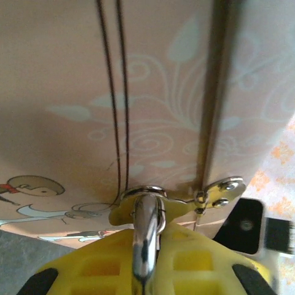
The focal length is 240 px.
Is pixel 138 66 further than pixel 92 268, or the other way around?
pixel 92 268

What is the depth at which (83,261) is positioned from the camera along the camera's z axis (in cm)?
6.6

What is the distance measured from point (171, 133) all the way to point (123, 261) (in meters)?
0.039

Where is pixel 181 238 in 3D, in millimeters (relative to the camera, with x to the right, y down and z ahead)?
(11, 29, 77)

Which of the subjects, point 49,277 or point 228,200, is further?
point 228,200

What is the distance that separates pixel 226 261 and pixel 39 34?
0.217 feet

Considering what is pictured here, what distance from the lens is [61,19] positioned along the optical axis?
0.105 feet

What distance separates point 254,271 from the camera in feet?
0.198

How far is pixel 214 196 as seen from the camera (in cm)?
7.9

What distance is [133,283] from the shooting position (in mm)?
54

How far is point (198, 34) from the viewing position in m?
0.036

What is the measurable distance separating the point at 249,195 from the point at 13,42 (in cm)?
65.9

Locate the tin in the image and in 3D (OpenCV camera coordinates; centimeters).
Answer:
(78, 92), at (-1.2, -0.9, 4.1)

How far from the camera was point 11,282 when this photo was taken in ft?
0.494

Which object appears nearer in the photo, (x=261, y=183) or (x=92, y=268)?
(x=92, y=268)

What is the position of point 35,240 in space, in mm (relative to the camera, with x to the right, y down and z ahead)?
(-80, 67, 172)

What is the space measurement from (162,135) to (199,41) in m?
0.021

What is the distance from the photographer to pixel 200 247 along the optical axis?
71 mm
